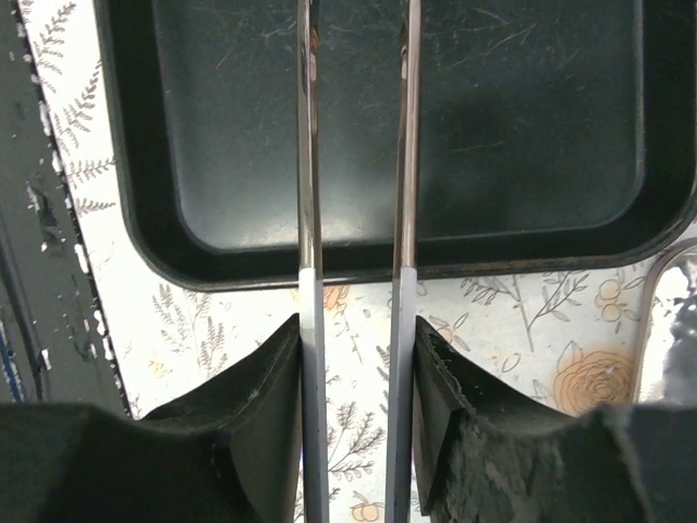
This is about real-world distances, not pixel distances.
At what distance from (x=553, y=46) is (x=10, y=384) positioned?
0.317 meters

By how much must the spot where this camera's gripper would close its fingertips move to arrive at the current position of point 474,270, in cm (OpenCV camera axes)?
(4.8, -1.6, 4.1)

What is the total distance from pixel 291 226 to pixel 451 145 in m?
0.082

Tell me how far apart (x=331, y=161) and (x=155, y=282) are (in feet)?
0.354

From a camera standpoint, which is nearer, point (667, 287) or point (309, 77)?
point (309, 77)

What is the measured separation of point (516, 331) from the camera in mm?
215

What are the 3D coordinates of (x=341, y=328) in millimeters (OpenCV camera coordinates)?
(-3, 32, 227)

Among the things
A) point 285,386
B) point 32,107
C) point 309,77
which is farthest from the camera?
point 32,107

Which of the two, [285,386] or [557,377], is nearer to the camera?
[285,386]

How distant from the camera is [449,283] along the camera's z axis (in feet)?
0.713

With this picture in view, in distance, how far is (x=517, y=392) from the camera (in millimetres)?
83

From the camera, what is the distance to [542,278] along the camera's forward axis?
0.210 meters

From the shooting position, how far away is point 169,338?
0.241m

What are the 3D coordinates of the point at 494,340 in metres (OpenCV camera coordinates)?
(0.068, 0.037, 0.217)

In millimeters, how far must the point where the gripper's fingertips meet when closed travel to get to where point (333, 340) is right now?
82

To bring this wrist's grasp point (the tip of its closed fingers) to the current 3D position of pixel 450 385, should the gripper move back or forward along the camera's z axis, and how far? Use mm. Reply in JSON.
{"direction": "back", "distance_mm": 63}

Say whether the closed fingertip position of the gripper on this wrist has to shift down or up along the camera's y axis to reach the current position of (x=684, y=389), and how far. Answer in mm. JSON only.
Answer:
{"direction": "down", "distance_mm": 37}

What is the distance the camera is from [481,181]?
20.8 centimetres

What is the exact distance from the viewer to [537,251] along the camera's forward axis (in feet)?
0.653

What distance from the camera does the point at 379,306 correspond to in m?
0.223

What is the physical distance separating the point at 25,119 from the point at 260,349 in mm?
211

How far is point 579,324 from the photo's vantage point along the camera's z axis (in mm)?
210

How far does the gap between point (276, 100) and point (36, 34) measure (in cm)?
12.5

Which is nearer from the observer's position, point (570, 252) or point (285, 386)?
point (285, 386)

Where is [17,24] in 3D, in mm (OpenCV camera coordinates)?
(-161, -116, 233)

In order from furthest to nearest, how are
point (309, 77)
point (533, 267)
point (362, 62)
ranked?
point (362, 62), point (533, 267), point (309, 77)

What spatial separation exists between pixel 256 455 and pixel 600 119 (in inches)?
7.81
